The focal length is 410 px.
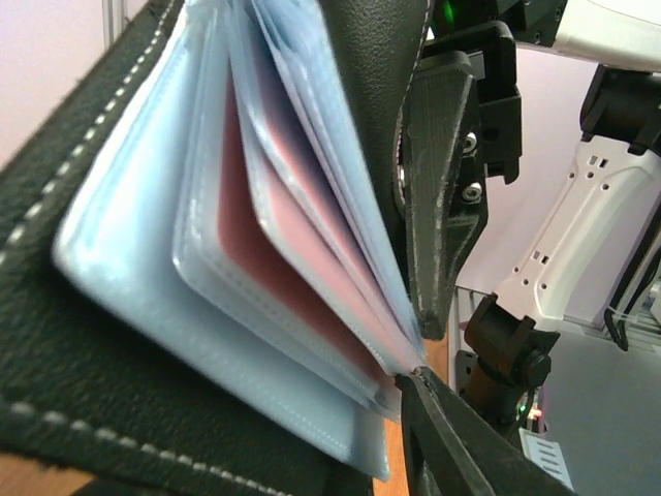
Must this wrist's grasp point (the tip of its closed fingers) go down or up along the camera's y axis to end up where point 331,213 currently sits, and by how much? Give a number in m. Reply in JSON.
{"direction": "up", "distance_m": 0.039}

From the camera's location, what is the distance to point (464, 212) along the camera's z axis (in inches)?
5.84

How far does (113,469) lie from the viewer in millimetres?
41

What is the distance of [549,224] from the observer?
0.404 meters

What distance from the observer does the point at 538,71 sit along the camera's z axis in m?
0.613

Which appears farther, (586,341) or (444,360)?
(586,341)

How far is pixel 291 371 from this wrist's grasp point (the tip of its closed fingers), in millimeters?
31

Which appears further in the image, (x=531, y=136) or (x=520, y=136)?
(x=531, y=136)

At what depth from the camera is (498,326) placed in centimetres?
43.1

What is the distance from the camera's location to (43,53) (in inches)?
25.27

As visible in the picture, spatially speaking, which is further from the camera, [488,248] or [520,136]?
[488,248]

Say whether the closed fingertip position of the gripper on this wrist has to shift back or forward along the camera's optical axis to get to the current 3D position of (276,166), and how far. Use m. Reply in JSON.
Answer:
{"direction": "back", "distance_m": 0.037}

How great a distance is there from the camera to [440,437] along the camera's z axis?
67 mm

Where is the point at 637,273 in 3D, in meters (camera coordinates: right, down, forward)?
(0.520, 0.047, 0.670)

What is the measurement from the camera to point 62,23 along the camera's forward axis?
659mm

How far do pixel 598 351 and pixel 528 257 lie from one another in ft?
1.239

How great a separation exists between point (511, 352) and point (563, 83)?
1.457 feet

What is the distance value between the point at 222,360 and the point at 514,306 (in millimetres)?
425

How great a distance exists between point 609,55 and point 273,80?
1.086 ft

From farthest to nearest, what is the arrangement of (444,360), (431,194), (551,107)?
(551,107) > (444,360) > (431,194)

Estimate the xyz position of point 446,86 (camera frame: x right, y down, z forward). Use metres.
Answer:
(0.035, -0.047, 0.119)

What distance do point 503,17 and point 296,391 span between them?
0.216m

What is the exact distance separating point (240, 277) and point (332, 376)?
0.031 metres

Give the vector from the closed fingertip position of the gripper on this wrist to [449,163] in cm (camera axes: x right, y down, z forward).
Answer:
(3.3, -5.6, 1.7)

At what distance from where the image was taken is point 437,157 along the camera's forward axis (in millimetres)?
112

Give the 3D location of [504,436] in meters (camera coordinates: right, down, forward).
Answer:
(0.201, 0.217, 0.454)

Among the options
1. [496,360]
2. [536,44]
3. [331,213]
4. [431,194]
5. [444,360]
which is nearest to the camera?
[331,213]
